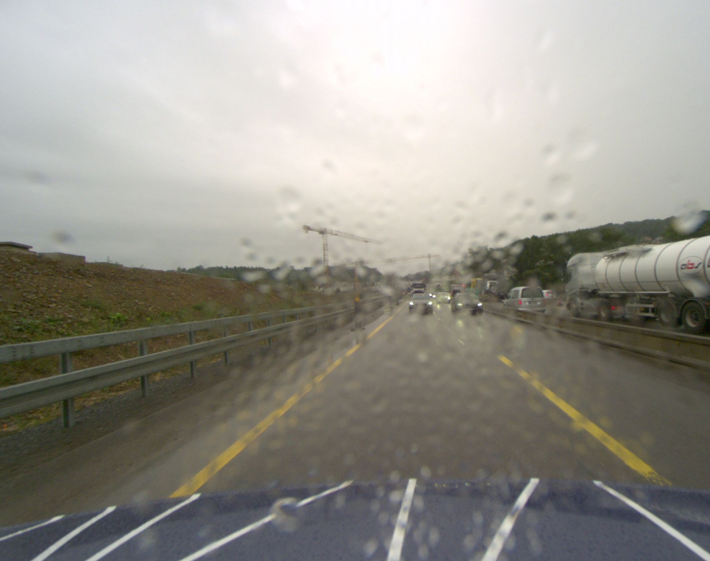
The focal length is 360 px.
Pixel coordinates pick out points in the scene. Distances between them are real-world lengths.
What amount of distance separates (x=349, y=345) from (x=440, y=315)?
1327 cm

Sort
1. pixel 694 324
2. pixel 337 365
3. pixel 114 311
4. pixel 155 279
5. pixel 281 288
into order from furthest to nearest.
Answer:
1. pixel 281 288
2. pixel 155 279
3. pixel 114 311
4. pixel 694 324
5. pixel 337 365

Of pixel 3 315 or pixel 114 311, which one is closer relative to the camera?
pixel 3 315

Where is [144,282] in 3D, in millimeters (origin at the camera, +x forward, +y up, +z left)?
(19408, -130, 9894)

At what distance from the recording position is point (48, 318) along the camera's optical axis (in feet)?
41.8

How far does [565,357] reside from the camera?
8066mm

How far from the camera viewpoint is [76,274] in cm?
1643

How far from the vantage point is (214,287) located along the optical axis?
81.3ft

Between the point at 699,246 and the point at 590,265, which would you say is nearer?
the point at 699,246

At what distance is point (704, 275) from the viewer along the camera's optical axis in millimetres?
9941

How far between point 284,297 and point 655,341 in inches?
1172

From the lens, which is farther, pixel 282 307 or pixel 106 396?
pixel 282 307

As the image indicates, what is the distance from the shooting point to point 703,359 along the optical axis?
217 inches

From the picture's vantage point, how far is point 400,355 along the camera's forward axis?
971 cm

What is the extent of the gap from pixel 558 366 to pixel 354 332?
9.72m

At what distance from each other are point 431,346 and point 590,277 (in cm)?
1283

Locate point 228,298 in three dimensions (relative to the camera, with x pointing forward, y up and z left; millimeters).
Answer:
(24104, -1164, 7615)

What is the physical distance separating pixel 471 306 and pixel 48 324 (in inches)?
827

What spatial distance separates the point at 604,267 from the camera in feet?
53.3

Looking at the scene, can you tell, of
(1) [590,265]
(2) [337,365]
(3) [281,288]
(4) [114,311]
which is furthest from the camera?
(3) [281,288]

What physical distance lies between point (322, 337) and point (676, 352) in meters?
11.7

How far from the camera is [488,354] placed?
8.98 metres

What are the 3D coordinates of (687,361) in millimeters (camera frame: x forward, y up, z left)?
(5811, -1507, -6286)
